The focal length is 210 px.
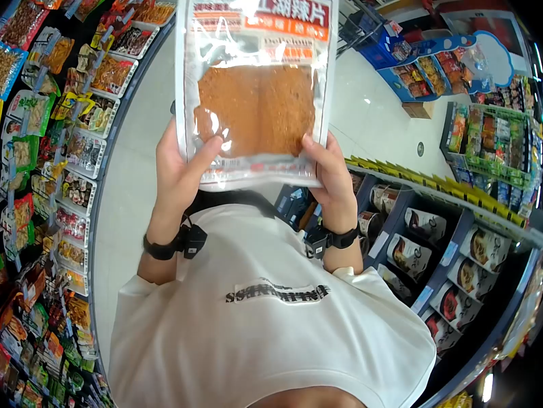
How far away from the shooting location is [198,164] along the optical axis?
0.732 feet

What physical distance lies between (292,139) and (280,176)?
0.173ft

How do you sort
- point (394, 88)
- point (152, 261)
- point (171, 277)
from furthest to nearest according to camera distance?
1. point (394, 88)
2. point (171, 277)
3. point (152, 261)

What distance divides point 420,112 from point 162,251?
2.496m

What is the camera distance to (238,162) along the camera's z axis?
24.9cm

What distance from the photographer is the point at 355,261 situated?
389 mm

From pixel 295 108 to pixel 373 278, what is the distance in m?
0.327

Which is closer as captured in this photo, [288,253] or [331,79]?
[331,79]

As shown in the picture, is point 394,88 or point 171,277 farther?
point 394,88

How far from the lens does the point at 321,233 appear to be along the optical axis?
34.9 centimetres

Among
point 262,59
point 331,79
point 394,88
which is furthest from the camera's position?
point 394,88

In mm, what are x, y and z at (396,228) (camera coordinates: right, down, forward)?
(513, 99, 743)

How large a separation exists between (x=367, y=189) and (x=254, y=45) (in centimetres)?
91.4

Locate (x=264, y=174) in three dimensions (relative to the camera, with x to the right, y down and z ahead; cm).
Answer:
(-1.0, -3.9, 27.0)

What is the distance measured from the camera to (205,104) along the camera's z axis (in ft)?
0.656

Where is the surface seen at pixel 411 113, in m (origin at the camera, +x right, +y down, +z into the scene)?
(1.592, -1.005, 1.783)

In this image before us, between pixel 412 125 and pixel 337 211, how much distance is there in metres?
2.407

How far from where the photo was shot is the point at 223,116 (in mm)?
213

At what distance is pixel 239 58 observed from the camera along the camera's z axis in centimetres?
18.6

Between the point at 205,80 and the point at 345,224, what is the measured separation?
0.957 ft

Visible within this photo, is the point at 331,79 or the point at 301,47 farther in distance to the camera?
the point at 331,79

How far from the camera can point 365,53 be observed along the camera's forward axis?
1440 mm

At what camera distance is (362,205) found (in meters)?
0.979
